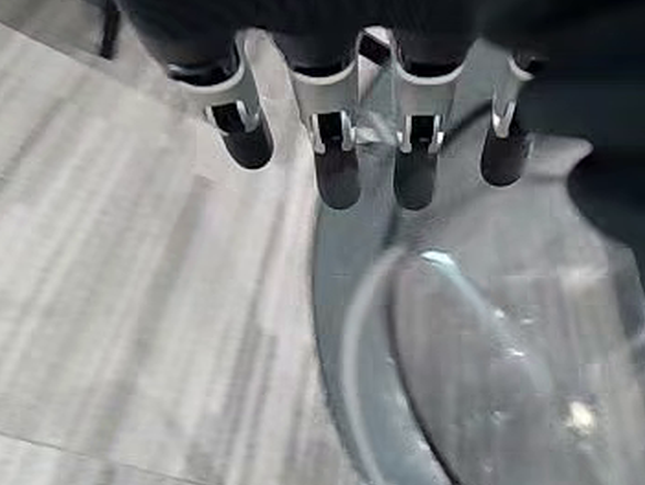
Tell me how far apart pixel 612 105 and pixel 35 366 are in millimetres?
590

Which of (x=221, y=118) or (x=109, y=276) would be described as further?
(x=109, y=276)

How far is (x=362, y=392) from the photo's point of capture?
366mm

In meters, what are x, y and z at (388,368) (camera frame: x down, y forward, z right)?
(0.079, 0.349, 0.040)

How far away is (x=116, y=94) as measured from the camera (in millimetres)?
807

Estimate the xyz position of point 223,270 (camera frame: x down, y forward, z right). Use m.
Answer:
(0.036, 0.704, -0.121)

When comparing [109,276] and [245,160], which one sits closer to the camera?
[245,160]

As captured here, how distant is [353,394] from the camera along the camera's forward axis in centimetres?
37.2

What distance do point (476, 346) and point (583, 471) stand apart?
0.087 metres

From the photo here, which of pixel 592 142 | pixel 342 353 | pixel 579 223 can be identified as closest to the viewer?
pixel 592 142

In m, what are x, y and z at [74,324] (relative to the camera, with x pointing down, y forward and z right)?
(0.083, 0.592, -0.246)

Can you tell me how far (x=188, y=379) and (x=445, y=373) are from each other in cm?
35.2

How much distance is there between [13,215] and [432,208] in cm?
49.0

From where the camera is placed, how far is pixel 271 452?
0.577 metres

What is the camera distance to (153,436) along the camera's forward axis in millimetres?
551

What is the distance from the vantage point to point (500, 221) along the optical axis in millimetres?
316

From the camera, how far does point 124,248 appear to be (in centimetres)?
67.0

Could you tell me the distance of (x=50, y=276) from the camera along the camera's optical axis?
0.614 m

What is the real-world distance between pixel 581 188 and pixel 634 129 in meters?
0.013

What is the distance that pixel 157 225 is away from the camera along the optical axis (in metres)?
0.708

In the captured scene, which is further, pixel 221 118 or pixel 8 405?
pixel 8 405

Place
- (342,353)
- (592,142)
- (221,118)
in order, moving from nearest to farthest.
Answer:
(592,142) < (221,118) < (342,353)

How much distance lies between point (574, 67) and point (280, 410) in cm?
58.9
